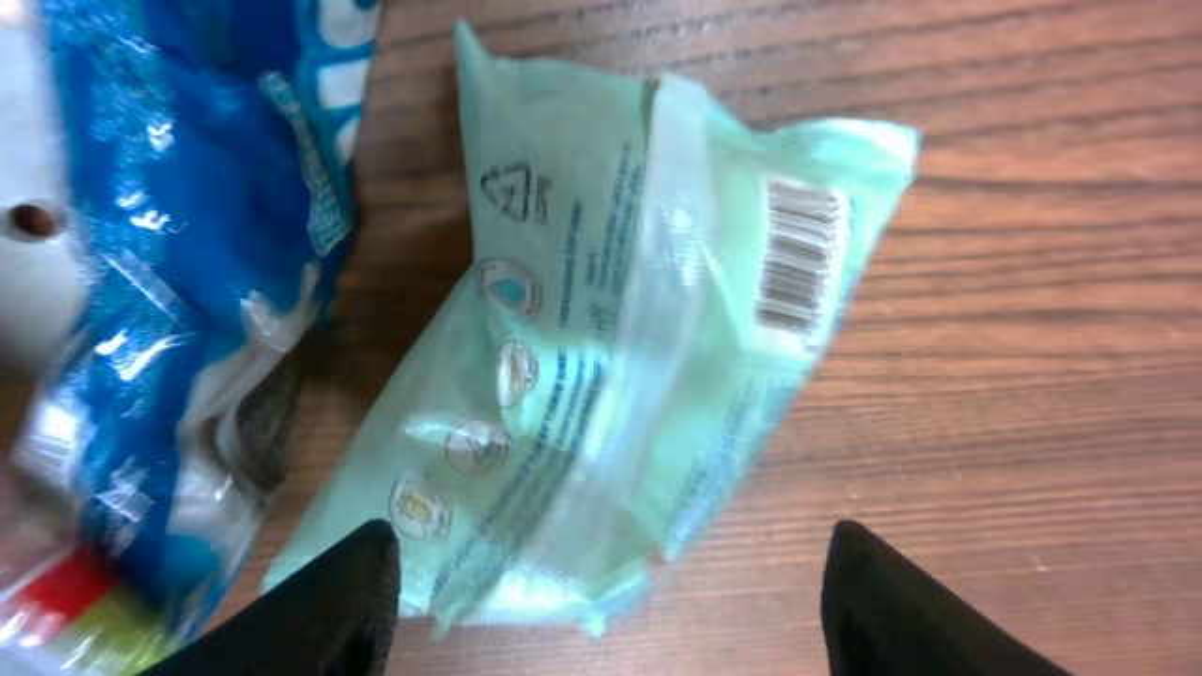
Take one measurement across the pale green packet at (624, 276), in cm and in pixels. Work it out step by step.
True size ≈ 10.8 cm
Endpoints: (505, 623), (691, 83)
Size in the image = √((691 - 505)² + (623 - 83)²) = 571 px
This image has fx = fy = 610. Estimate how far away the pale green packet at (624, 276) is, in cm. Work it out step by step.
Distance = focal length · true size / size in the image = 610 · 10.8 / 571 = 11.5 cm
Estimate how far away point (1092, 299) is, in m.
0.149
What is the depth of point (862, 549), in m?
0.080
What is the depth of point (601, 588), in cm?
12.0
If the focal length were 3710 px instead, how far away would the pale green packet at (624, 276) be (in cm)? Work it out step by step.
Distance = focal length · true size / size in the image = 3710 · 10.8 / 571 = 70.2 cm
